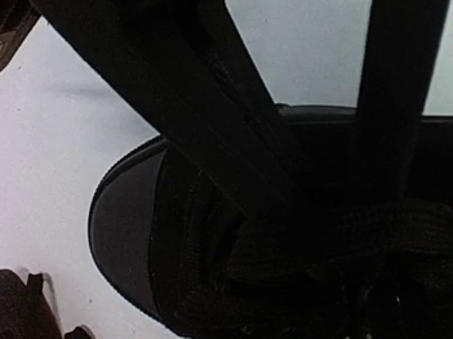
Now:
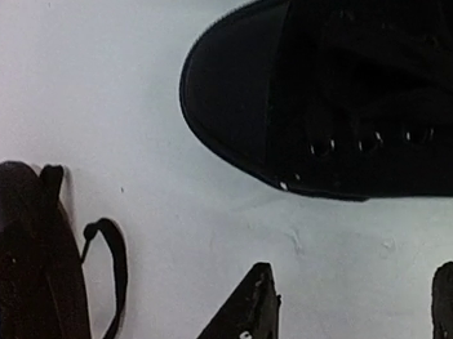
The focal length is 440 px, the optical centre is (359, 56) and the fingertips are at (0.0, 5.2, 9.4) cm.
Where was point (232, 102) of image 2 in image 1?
[122, 260]
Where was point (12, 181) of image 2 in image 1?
[2, 290]
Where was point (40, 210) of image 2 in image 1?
[27, 317]
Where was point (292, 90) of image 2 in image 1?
[164, 258]
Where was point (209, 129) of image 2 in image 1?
[113, 280]
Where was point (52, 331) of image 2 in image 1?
out of view
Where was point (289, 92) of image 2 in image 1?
[162, 259]
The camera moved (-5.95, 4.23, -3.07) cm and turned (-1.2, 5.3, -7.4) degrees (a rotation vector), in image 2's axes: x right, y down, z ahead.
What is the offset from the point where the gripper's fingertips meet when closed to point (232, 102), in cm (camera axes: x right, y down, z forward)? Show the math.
Match in image 1: (122, 260)
Lens distortion: too large to triangulate
Depth ≈ 15.5 cm
Right of the camera = (x − centre x) × depth ÷ focal length = (232 − 359) × 15.5 ÷ 440 = -4.5 cm
Down from the camera = (y − centre y) × depth ÷ focal length = (102 − 56) × 15.5 ÷ 440 = 1.6 cm
Offset = (right, down, depth) − fingertips = (-4.5, 1.6, 15.5) − (0.0, 5.2, 9.4) = (-4.5, -3.6, 6.1) cm
Would closing now pinch that exact spot? no
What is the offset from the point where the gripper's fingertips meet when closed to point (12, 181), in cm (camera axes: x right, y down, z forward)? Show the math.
Match in image 1: (2, 290)
Lens distortion: too large to triangulate
Depth ≈ 20.4 cm
Right of the camera ≈ -21.3 cm
Down from the camera ≈ 7.6 cm
Offset = (right, down, depth) − fingertips = (-21.3, 7.6, 20.4) − (0.0, 5.2, 9.4) = (-21.3, 2.4, 11.0) cm
Would closing now pinch that exact spot? no
